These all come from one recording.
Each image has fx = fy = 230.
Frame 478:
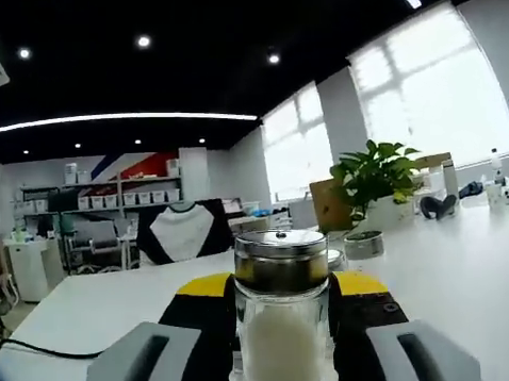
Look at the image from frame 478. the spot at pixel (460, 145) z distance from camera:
144 centimeters
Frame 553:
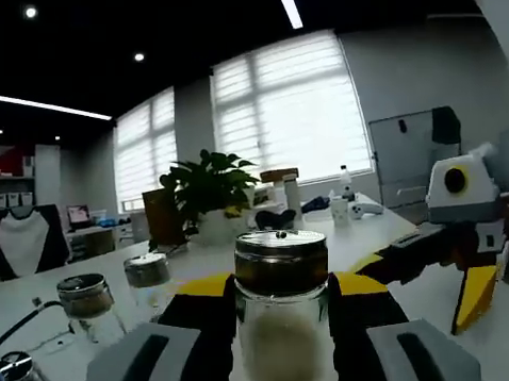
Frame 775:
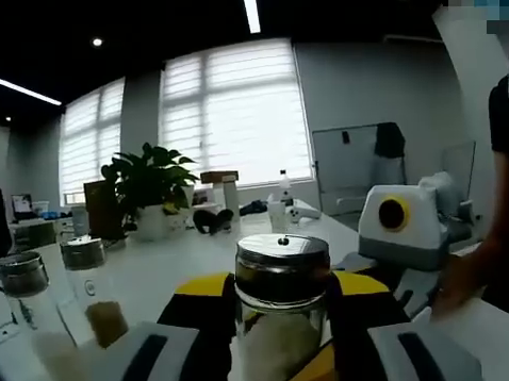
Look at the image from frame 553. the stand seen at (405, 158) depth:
164 centimeters
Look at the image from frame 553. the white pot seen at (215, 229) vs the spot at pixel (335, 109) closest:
the white pot seen at (215, 229)
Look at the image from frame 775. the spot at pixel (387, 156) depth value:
187 centimeters
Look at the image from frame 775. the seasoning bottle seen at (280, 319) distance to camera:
9 centimeters
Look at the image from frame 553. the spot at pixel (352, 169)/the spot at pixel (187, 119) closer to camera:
the spot at pixel (352, 169)
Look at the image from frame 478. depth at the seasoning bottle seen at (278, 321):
9 centimeters
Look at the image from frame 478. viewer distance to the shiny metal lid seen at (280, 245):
9 centimeters
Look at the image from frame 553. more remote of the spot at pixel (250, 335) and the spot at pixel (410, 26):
the spot at pixel (410, 26)
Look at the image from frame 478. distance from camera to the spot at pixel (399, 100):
198 centimeters
